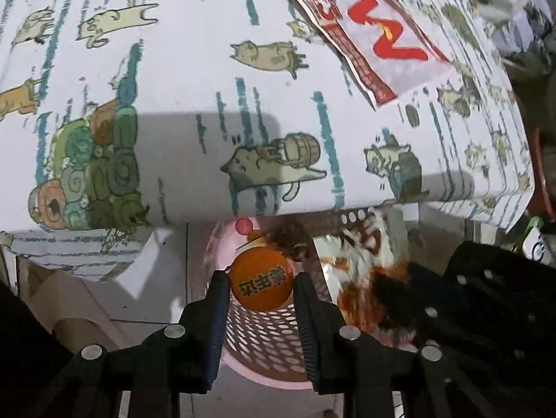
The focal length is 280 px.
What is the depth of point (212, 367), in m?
0.069
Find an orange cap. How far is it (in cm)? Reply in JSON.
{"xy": [261, 274], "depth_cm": 12.1}
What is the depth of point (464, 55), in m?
0.211
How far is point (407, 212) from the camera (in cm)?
56.3
